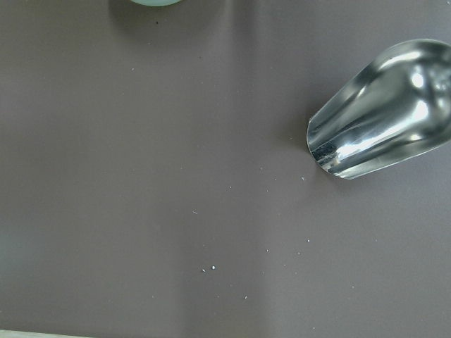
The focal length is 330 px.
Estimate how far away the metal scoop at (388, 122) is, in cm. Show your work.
Actual size ≈ 9.3 cm
Edge pixels: (367, 65), (403, 161)
Size in pixels = √((403 − 367)² + (161 − 65)²) = 103 px
Depth = focal length × actual size / size in pixels = 330 × 9.3 / 103 = 29.8 cm
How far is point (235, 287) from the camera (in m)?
0.338
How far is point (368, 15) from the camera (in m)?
0.329
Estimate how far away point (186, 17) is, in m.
0.358
